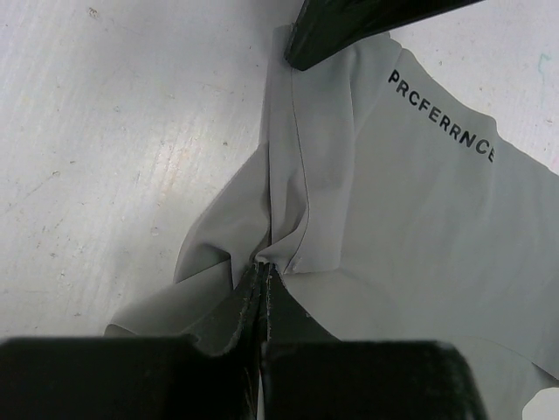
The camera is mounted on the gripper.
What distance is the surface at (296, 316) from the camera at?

8.8 centimeters

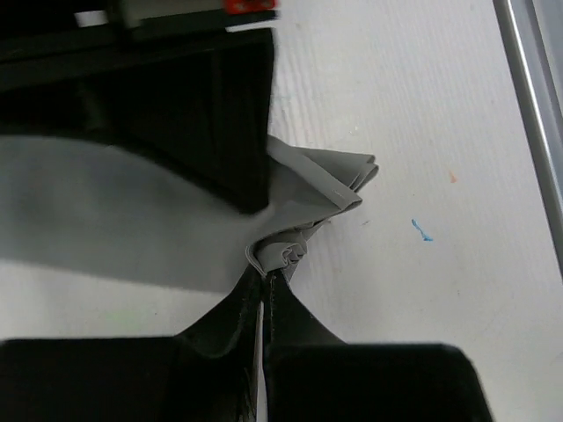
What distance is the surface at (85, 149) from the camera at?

16.3 centimeters

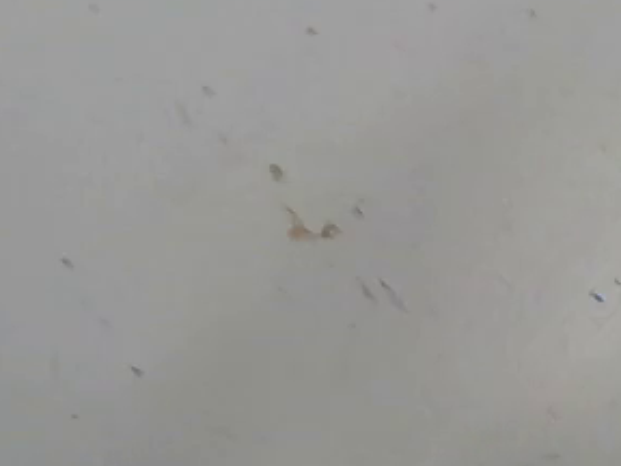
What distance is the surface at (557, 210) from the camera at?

35.2 centimeters

